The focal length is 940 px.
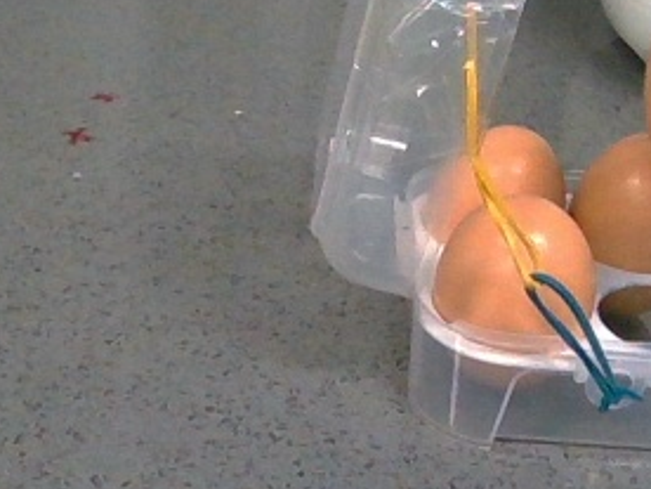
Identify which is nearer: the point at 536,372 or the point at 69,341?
the point at 536,372

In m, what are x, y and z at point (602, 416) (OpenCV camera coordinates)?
(0.075, 0.047, 0.257)

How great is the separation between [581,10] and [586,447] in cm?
48.7

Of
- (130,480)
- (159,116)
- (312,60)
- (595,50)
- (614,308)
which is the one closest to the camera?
(130,480)

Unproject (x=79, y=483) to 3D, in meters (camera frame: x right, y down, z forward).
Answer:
(-0.062, 0.060, 0.232)

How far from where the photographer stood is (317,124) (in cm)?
45.2

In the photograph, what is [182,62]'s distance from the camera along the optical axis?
0.52 m

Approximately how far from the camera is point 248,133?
0.44m

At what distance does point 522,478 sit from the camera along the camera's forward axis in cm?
24.6

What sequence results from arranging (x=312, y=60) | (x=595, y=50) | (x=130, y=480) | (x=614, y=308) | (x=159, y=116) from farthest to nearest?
(x=595, y=50) → (x=312, y=60) → (x=159, y=116) → (x=614, y=308) → (x=130, y=480)

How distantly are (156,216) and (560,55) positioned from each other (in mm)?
319

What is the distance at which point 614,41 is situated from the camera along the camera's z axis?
0.61 m

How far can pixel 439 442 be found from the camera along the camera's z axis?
0.840 ft

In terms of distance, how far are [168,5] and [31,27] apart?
3.97 inches

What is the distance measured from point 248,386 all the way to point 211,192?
0.13 meters

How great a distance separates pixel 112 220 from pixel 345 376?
0.12 m

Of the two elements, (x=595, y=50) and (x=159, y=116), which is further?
(x=595, y=50)

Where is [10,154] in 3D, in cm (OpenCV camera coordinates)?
(-13.5, -3.8, 40.1)

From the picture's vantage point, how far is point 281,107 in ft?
1.53

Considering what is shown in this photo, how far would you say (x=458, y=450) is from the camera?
25.5cm

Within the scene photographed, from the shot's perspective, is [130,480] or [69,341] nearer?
[130,480]

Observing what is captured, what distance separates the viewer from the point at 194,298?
0.31 m

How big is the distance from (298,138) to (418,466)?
0.22m
